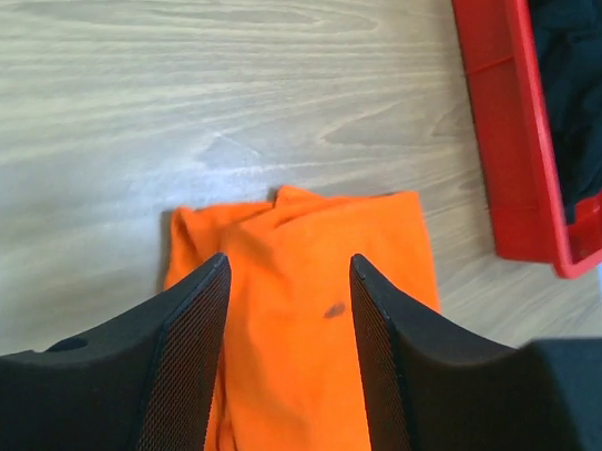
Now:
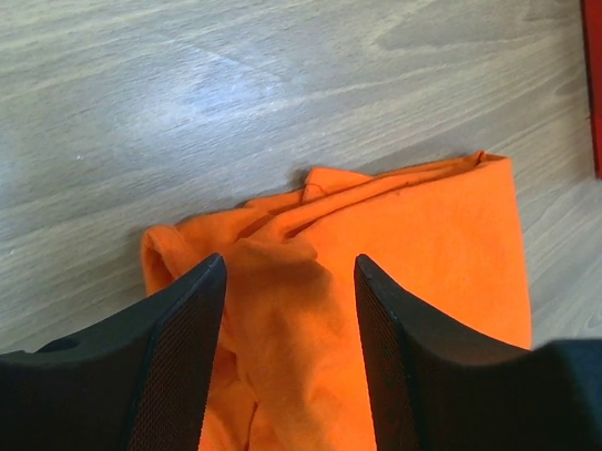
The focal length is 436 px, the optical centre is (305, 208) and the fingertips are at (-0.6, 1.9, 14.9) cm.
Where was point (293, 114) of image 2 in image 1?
[264, 176]
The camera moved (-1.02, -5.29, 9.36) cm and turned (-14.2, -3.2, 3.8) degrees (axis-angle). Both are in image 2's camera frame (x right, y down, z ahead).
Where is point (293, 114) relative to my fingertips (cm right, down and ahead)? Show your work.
In image 1: (264, 176)
Lens distortion: small
Without the rotation = (264, 176) rotated by (14.2, 3.2, -3.8) degrees = (281, 66)
Disparity in y = 66 − 114 = -48 px
Pixels from centre = 66 − 208 = -142 px
Depth = (focal length × move down − pixels from centre × move ahead) / disparity = (436 × (-5.29) − (-142) × 9.36) / (-48) = (-2306.44 − (-1329.12)) / (-48) = -977.32 / (-48) = 20.4 cm
Right of the camera = (x − centre x) × depth / focal length = (293 − 305) × 20.4 / 436 = -0.6 cm
Down from the camera = (y − centre y) × depth / focal length = (114 − 208) × 20.4 / 436 = -4.4 cm
From the fingertips = (right, down, depth) − fingertips = (-0.6, -4.4, 20.4) − (-0.6, 1.9, 14.9) = (0.0, -6.3, 5.5) cm
Between the fingers? no
